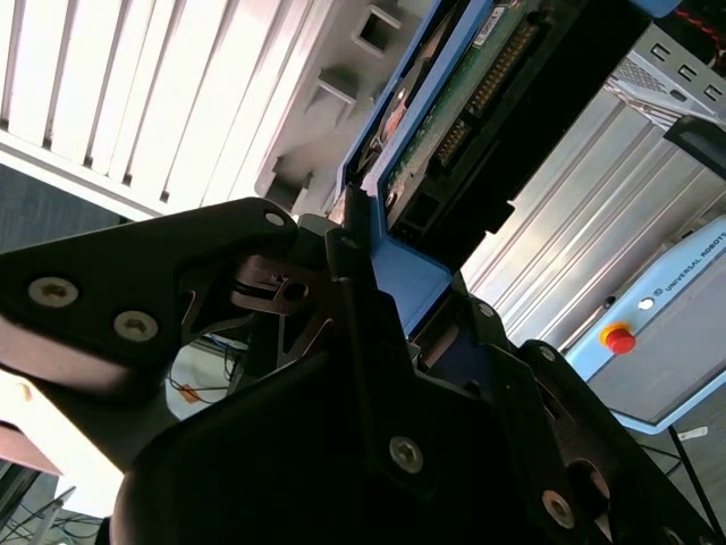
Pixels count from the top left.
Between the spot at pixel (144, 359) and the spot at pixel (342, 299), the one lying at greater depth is the spot at pixel (342, 299).
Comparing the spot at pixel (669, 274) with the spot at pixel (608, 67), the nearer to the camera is the spot at pixel (608, 67).
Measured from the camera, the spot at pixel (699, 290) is 49.6 centimetres away.
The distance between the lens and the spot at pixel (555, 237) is 50.1 centimetres.
